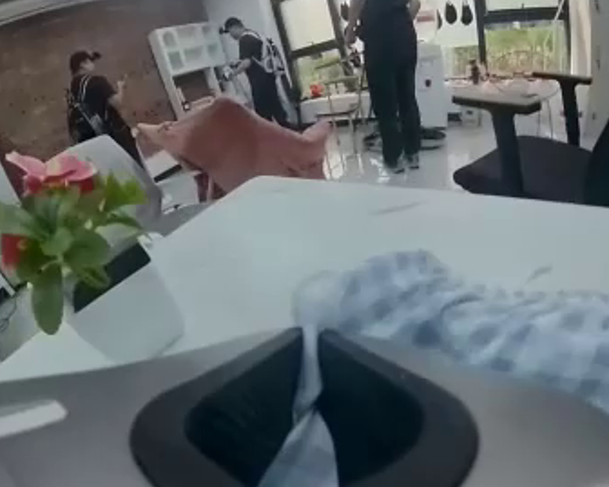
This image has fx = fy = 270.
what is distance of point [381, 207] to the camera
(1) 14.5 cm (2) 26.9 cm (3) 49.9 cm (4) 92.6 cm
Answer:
2
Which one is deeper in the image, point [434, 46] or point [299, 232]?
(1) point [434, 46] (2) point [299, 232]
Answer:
1
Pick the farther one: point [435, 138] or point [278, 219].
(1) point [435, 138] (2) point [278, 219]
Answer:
1
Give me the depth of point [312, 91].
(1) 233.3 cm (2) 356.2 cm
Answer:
2
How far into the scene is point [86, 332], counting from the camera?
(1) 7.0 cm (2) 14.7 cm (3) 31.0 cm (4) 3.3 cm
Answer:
2
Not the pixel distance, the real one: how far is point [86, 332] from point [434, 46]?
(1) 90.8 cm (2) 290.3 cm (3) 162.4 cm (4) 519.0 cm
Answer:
2
